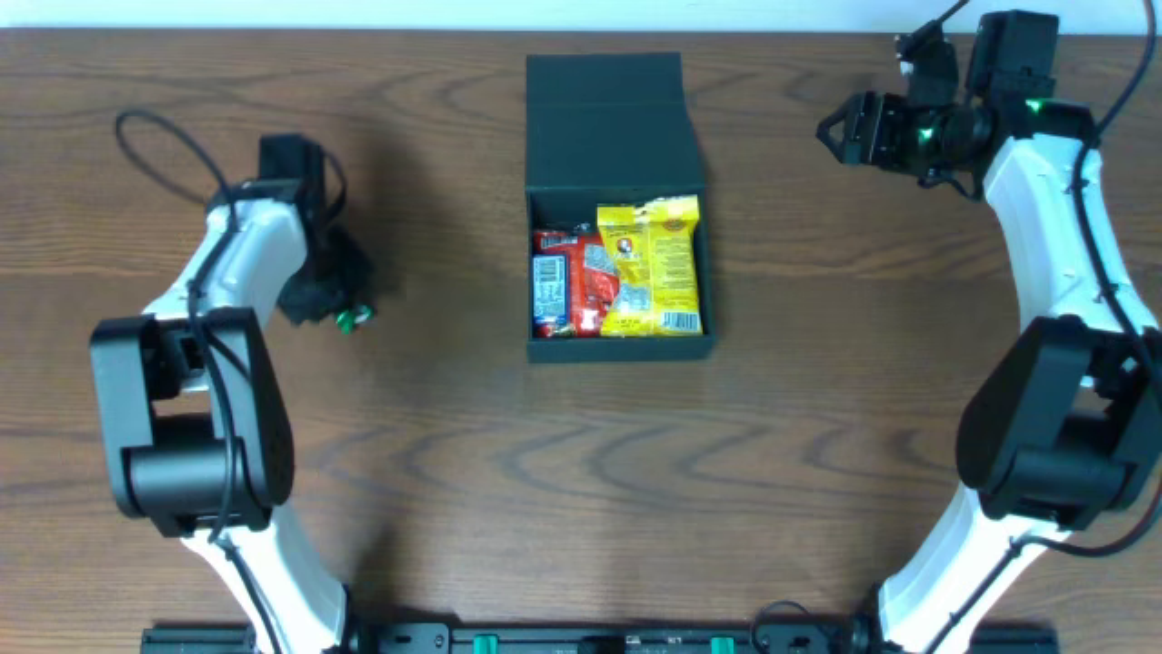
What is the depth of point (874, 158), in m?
0.763
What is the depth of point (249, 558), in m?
0.553
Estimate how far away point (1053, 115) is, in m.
0.603
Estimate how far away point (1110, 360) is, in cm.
49.7
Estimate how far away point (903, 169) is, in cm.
77.8
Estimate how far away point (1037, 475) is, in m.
0.502
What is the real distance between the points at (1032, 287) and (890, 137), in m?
0.273
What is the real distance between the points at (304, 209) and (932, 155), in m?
0.542
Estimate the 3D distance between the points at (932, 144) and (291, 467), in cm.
58.8
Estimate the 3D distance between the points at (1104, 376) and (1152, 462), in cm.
5.5
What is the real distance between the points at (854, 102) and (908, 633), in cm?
46.8
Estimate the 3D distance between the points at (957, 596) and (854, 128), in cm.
41.8
